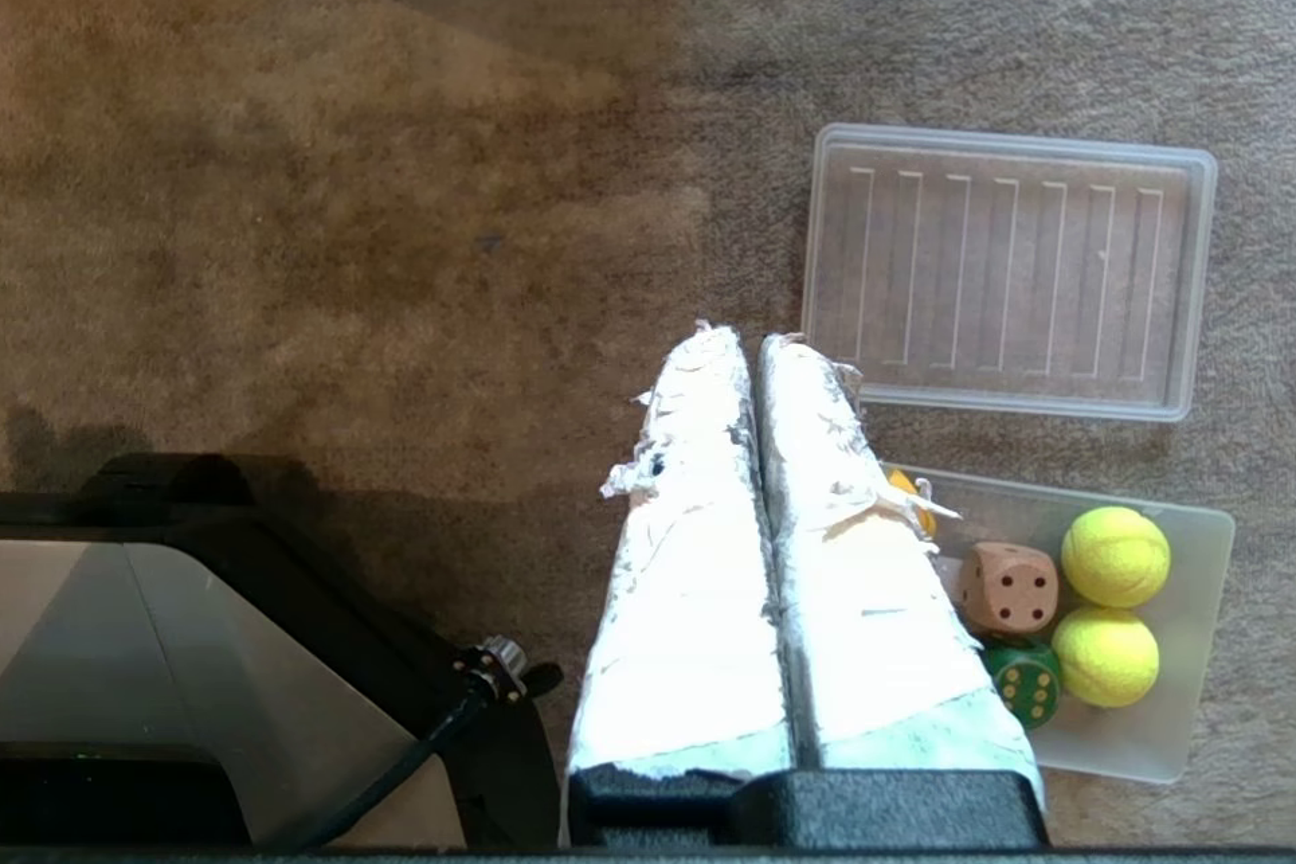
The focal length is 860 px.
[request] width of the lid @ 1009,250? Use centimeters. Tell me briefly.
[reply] From the image, the width of the lid @ 1009,250 is estimated at 18.5 centimeters.
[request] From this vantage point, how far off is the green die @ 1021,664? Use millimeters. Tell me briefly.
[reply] Relative to the camera, the green die @ 1021,664 sits at a depth of 567 millimeters.
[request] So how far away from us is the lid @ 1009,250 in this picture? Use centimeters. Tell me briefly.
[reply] The lid @ 1009,250 is at a depth of 59.4 centimeters.
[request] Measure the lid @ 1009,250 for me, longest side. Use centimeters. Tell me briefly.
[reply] The object referred to as the lid @ 1009,250 is roughly 27.6 centimeters long.
